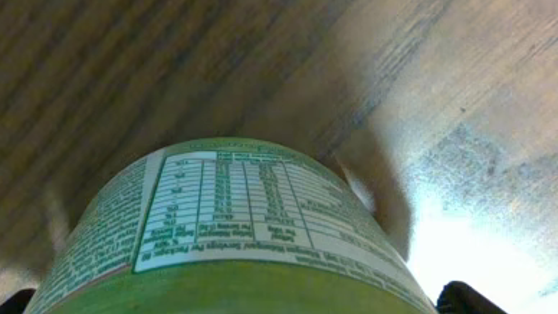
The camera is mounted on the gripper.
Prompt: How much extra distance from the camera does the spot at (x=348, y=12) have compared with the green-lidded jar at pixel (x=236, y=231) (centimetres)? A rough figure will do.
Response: 2

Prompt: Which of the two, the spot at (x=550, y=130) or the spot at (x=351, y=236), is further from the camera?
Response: spot at (x=550, y=130)

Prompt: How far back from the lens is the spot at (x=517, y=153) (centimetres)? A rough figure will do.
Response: 11

